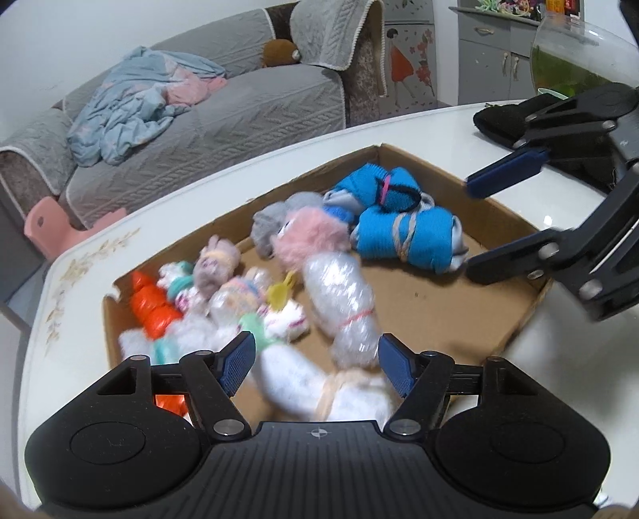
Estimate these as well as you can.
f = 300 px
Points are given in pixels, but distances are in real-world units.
distance from point (403, 350) to point (494, 383) is roughly 5 cm
Measured from the camera, point (353, 265) is 20 cm away.
distance from point (271, 173) to point (197, 41) is roughly 135 cm
The estimated depth of point (271, 173) from the camera is 39 cm.
Depth-wise, of point (366, 92) and point (494, 383), the nearer is point (494, 383).
The camera is separated from point (554, 220) by 26 cm.
In the depth comparison of point (197, 41) and point (403, 350), the closer one is point (403, 350).
